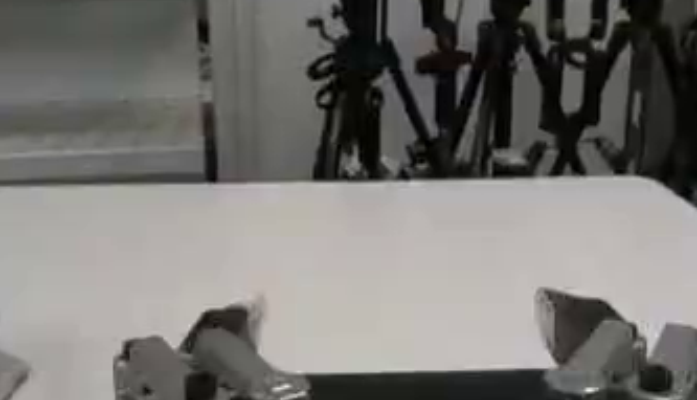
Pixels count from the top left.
Give me the range from the camera to the surface at [84, 61].
Options: 70.6 centimetres | 138.7 centimetres
138.7 centimetres
Give the 3D distance separating the surface at [308, 193] and the surface at [84, 61].
Options: 90.7 centimetres | 63.7 centimetres
90.7 centimetres
Check if the surface at [319, 315] is closer to camera than the surface at [289, 55].
Options: No | Yes
Yes
Depth to the surface at [455, 128], please.
Options: 78.3 centimetres | 123.4 centimetres | 49.7 centimetres | 31.6 centimetres
123.4 centimetres
Seen from the camera, which is farther off, the surface at [308, 193] or the surface at [122, 135]?
Options: the surface at [122, 135] | the surface at [308, 193]
the surface at [122, 135]
Estimate the camera's range to the surface at [160, 269].
Options: 34.3 centimetres | 52.0 centimetres
52.0 centimetres
